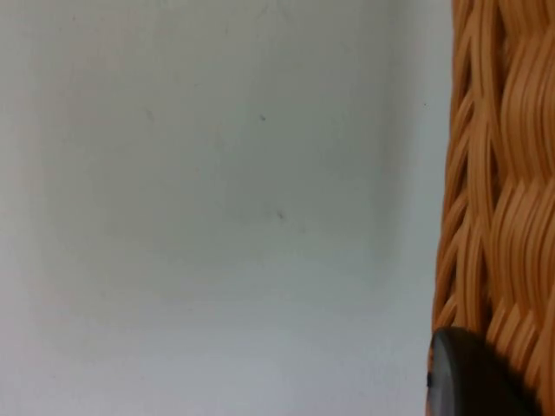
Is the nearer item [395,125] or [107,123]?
[107,123]

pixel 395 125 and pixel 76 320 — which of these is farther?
pixel 395 125

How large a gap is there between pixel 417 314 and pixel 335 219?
0.098 m

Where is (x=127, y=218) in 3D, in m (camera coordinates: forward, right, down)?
(0.283, -0.082, 0.001)

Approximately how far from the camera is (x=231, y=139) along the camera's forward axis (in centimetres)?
30.3

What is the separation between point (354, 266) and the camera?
1.141 feet

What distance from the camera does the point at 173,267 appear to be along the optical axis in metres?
0.297

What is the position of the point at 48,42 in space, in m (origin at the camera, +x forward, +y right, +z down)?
(0.261, -0.113, -0.085)

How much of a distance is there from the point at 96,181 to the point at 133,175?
0.061 feet

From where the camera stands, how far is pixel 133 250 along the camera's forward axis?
286 mm

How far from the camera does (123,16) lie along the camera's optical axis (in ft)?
0.895

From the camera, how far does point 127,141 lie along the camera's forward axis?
10.99 inches

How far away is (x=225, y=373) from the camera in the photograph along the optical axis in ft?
1.042

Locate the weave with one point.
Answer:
(504, 172)

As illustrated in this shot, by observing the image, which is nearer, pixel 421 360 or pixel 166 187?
pixel 166 187

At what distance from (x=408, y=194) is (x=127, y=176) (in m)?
0.184

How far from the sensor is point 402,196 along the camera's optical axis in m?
0.356

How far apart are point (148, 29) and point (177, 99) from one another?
0.123 feet
